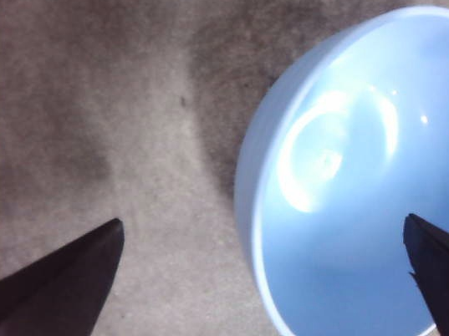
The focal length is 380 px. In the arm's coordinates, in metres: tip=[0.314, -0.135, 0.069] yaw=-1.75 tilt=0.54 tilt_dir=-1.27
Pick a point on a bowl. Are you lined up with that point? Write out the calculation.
Bowl: pixel (384, 168)
Spot straight below the gripper: (215, 191)
Offset right in the image ≈ 0.090 m
Offset up in the image ≈ 0.003 m
Image right, in the arm's axes = (cos(yaw), sin(yaw)) = (cos(-1.75), sin(-1.75)) = (-0.178, -0.984)
Image up, in the arm's axes = (-sin(yaw), cos(yaw)) = (0.984, -0.178)
Move = offset right × image right + offset up × image up = 0.090 × (-0.178, -0.984) + 0.003 × (0.984, -0.178) = (-0.013, -0.089) m
Target = tip + move = (0.314, -0.135) + (-0.013, -0.089) = (0.301, -0.224) m
Distance to move = √((-0.013)² + (-0.089)²) = 0.090 m
Lined up (within 0.02 m)? 0.090 ≥ 0.02, so no
